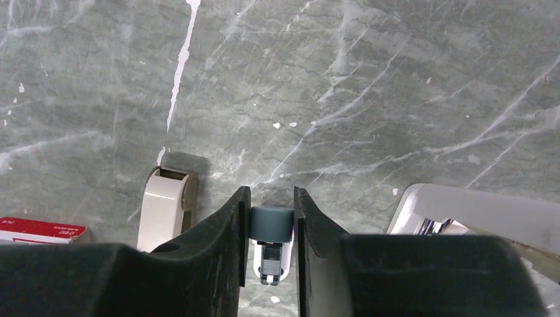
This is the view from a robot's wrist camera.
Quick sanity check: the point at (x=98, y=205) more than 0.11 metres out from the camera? yes
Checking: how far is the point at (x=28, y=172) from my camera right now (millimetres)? 211 millimetres
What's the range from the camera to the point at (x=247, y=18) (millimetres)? 169 millimetres
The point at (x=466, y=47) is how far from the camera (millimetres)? 167 millimetres
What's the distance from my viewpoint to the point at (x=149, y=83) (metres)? 0.185 metres
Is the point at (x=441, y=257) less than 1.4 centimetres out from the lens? no
